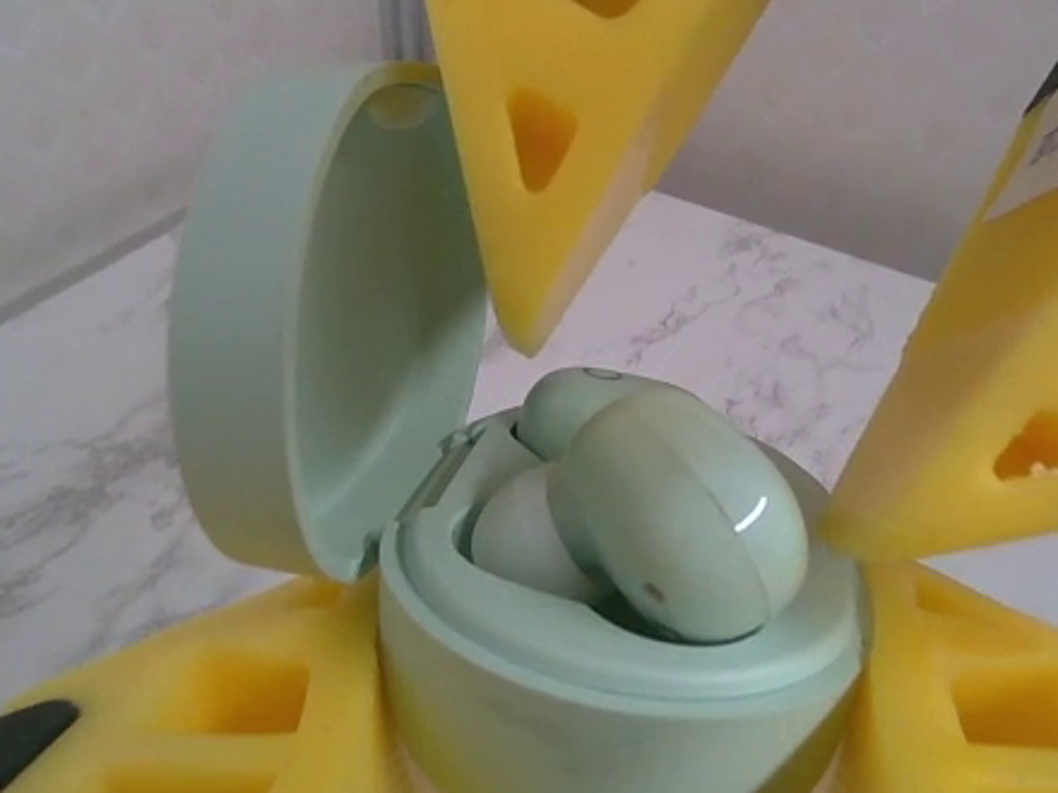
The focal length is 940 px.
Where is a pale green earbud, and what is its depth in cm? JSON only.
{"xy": [664, 505], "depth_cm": 6.2}
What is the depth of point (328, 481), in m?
0.072
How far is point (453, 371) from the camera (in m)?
0.105
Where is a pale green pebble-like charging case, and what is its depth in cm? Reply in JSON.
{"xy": [602, 743], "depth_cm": 5.7}
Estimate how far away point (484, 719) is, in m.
0.060
